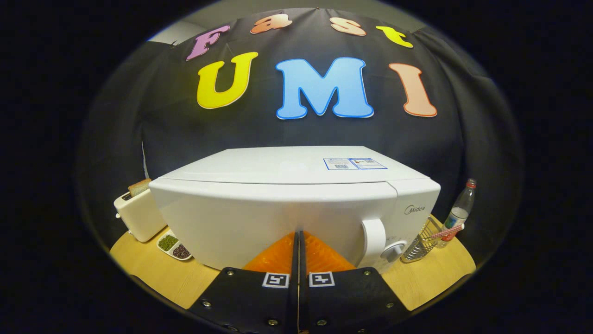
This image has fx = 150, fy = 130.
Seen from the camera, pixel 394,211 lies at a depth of 12.4 cm.
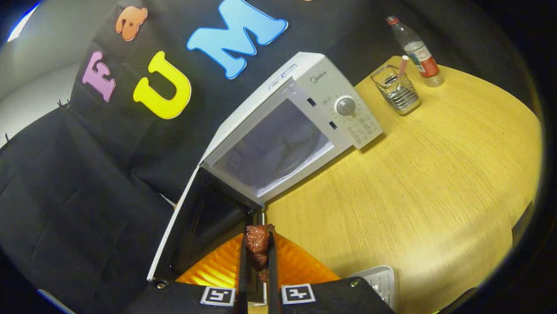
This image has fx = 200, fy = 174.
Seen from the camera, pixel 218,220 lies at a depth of 35.5 cm.
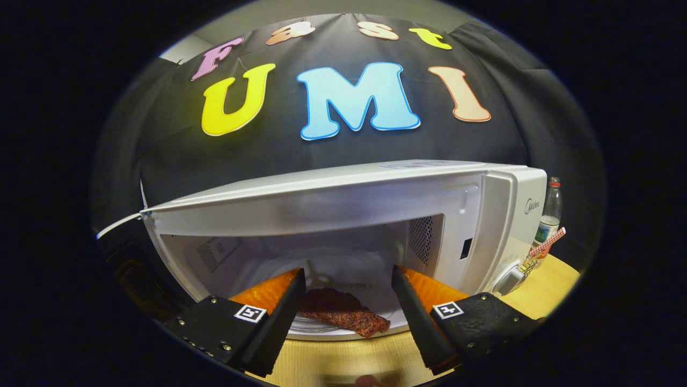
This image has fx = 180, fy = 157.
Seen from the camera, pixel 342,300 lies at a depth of 19.8 cm.
